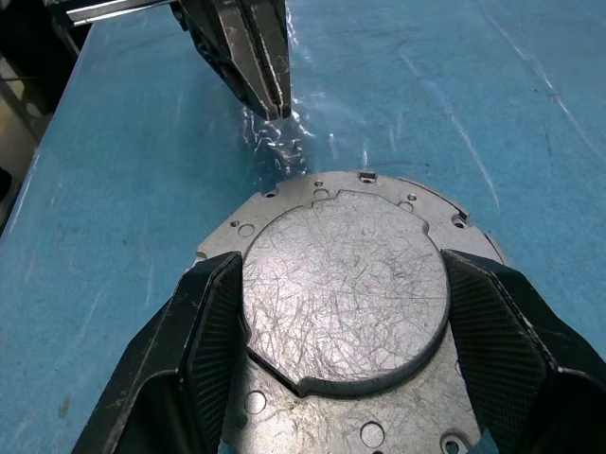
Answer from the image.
Need the closer of the point at x=427, y=58 and the point at x=199, y=190 to the camera.
A) the point at x=427, y=58
B) the point at x=199, y=190
Answer: B
Need the closer of the point at x=64, y=153 and the round scratched silver metal housing at pixel x=345, y=279 to the camera.
A) the round scratched silver metal housing at pixel x=345, y=279
B) the point at x=64, y=153
Answer: A
Need the closer of the point at x=392, y=440 and the point at x=321, y=205 to the camera.
A) the point at x=321, y=205
B) the point at x=392, y=440
Answer: B
Need the closer of the point at x=356, y=409 and the point at x=56, y=19 to the camera.
A) the point at x=356, y=409
B) the point at x=56, y=19
Answer: A
